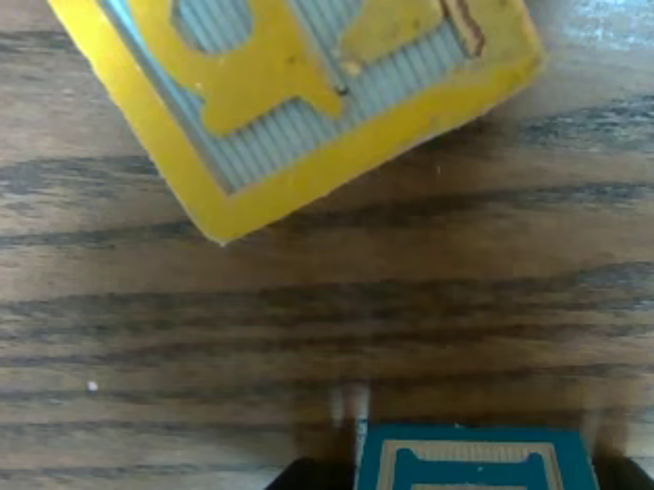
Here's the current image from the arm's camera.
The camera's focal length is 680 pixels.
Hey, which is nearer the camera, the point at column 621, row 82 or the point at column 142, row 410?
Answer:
The point at column 621, row 82
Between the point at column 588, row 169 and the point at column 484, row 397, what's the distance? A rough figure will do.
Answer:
34 millimeters
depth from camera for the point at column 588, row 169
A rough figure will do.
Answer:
77 millimeters
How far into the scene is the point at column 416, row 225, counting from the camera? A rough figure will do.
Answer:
84 millimeters
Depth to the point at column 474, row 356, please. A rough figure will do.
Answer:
88 millimeters
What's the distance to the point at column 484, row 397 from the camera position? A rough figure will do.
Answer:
90 millimeters
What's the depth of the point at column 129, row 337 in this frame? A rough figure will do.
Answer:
95 millimeters
